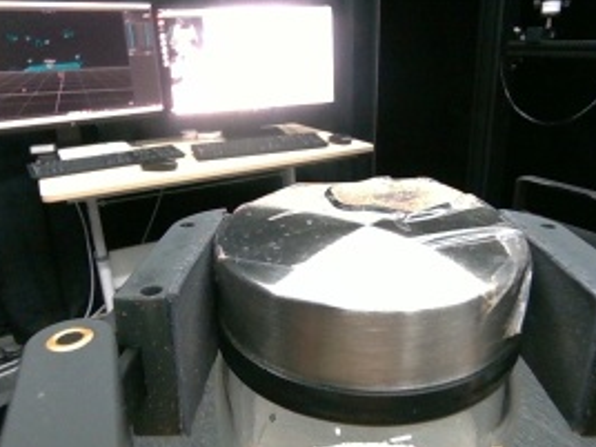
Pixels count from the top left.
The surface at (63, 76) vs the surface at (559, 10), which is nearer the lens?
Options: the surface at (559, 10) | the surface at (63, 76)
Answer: the surface at (559, 10)
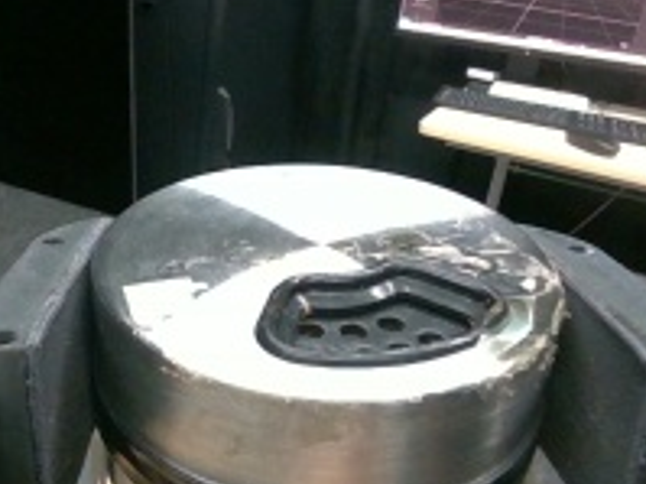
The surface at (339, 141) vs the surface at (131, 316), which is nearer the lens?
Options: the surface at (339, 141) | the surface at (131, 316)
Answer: the surface at (131, 316)
